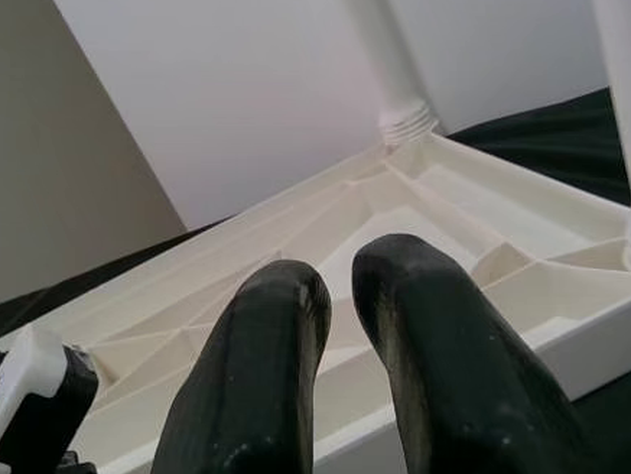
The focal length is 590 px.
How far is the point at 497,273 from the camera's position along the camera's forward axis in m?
0.270

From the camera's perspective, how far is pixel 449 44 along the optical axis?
18.99 inches

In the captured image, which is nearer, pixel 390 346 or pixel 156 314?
pixel 390 346

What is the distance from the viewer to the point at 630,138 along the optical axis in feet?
0.716

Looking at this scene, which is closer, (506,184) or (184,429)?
(184,429)

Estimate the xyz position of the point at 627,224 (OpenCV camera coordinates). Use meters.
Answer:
(0.137, -0.006, 0.261)

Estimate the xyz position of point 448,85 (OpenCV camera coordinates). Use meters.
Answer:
(0.112, -0.128, 0.497)

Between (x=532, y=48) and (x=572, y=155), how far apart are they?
0.372 ft

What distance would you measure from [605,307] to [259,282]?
0.184 metres

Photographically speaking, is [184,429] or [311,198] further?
[311,198]

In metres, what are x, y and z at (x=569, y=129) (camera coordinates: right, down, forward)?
(0.190, -0.081, 0.442)

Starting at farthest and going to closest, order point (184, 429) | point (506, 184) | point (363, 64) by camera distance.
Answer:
point (363, 64), point (506, 184), point (184, 429)

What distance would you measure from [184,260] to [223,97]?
18.5cm

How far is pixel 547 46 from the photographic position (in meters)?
0.466

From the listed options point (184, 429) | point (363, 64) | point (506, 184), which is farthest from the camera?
point (363, 64)

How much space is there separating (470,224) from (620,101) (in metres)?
0.112

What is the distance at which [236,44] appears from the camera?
0.537 metres

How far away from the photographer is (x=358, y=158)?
502 mm

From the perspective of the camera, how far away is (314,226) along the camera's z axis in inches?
16.72

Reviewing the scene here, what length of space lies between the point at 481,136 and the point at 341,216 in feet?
0.491

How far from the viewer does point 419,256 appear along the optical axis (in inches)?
3.33

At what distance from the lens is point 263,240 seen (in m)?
0.441

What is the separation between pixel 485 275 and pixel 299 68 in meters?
0.321
